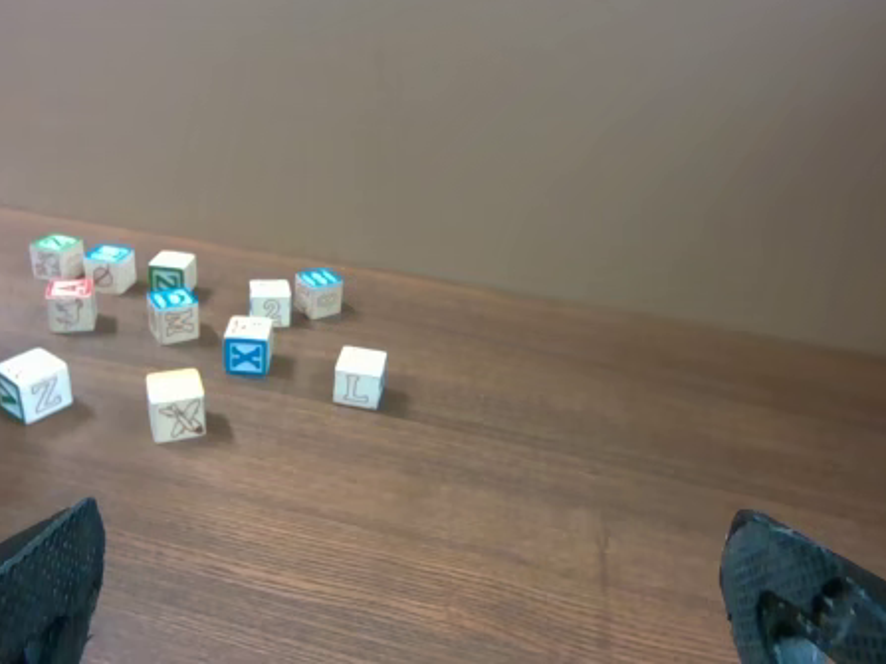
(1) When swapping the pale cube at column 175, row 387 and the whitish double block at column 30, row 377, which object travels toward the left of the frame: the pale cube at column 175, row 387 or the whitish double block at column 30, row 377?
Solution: the pale cube
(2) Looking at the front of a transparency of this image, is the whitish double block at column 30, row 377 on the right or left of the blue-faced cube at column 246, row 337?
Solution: left
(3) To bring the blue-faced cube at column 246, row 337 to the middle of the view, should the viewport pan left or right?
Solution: left
